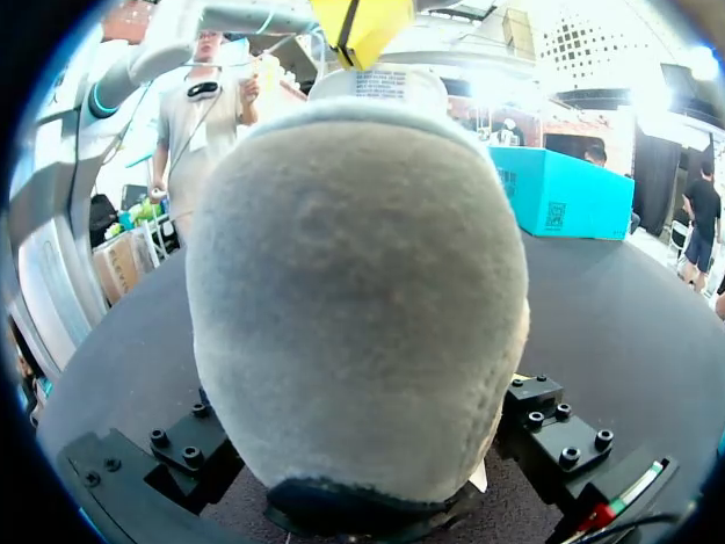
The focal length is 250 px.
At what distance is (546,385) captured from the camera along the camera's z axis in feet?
0.19

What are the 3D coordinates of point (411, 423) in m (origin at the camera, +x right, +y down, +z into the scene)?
(0.009, 0.029, 0.039)

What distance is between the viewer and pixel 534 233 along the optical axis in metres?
0.31

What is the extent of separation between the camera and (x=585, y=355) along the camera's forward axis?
11.1 cm

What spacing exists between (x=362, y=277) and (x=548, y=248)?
0.35m

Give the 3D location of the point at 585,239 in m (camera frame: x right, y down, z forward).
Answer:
(0.394, -0.062, 0.297)

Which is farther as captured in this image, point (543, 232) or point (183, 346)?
point (543, 232)

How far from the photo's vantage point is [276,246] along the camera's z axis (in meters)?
0.04

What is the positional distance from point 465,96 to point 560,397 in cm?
621.4

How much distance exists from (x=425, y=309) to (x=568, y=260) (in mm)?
325

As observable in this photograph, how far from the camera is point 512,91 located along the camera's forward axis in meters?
3.69

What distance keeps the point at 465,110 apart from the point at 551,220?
5.84 m

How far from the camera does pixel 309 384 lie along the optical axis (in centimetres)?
4.0

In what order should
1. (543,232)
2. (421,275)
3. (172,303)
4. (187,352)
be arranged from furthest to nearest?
1. (543,232)
2. (172,303)
3. (187,352)
4. (421,275)

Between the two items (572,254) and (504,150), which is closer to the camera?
(572,254)

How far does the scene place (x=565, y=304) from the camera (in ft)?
0.54

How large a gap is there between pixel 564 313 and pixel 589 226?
29.9cm

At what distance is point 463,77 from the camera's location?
3.91m

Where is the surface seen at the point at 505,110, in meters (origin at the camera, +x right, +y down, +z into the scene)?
(3.193, -3.792, 4.018)

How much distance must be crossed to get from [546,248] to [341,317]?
0.35m

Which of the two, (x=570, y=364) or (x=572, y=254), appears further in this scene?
(x=572, y=254)

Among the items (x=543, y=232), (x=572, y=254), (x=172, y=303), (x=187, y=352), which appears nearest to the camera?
(x=187, y=352)

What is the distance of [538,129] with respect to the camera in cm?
391.6
